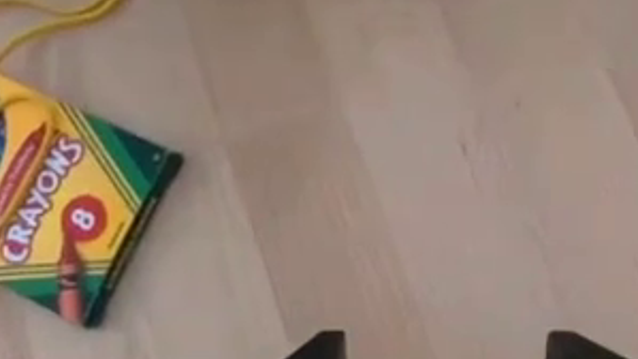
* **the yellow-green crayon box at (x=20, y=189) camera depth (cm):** 27.3
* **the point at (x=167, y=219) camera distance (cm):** 26.8
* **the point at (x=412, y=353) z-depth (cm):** 23.4
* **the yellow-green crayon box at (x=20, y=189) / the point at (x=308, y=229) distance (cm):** 11.0
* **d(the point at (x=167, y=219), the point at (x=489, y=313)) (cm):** 12.5
